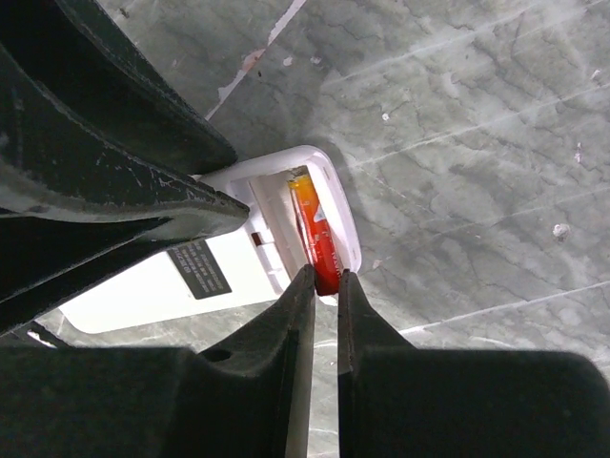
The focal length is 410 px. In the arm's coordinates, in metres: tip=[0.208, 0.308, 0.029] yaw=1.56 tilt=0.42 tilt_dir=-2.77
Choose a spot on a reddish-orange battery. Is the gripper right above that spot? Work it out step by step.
Reddish-orange battery: at (313, 226)
Where the gripper would land: (338, 251)
Gap right in the picture ≈ -0.006 m
Gap up in the picture ≈ 0.019 m
Picture right, in the arm's axes = (cos(yaw), sin(yaw)) = (cos(1.56), sin(1.56)) = (0.011, 1.000)
Picture up, in the arm's axes = (-sin(yaw), cos(yaw)) = (-1.000, 0.011)
Move = gap right * picture right + gap up * picture up = -0.006 * (0.011, 1.000) + 0.019 * (-1.000, 0.011) = (-0.019, -0.006) m
New position = tip + move = (0.208, 0.308) + (-0.019, -0.006) = (0.189, 0.302) m
Length of the move = sqrt((-0.019)^2 + (-0.006)^2) = 0.01992 m
Lined up (within 0.02 m)? 0.01992 < 0.02, so yes
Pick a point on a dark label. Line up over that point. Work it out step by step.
Dark label: at (193, 258)
Where the gripper would land: (338, 251)
Gap right in the picture ≈ -0.052 m
Gap up in the picture ≈ 0.003 m
Picture right, in the arm's axes = (cos(yaw), sin(yaw)) = (cos(1.56), sin(1.56)) = (0.011, 1.000)
Picture up, in the arm's axes = (-sin(yaw), cos(yaw)) = (-1.000, 0.011)
Move = gap right * picture right + gap up * picture up = -0.052 * (0.011, 1.000) + 0.003 * (-1.000, 0.011) = (-0.004, -0.052) m
New position = tip + move = (0.208, 0.308) + (-0.004, -0.052) = (0.204, 0.256) m
Length of the move = sqrt((-0.004)^2 + (-0.052)^2) = 0.052 m
Lined up to begin with (within 0.02 m)? 0.052 >= 0.02, so no
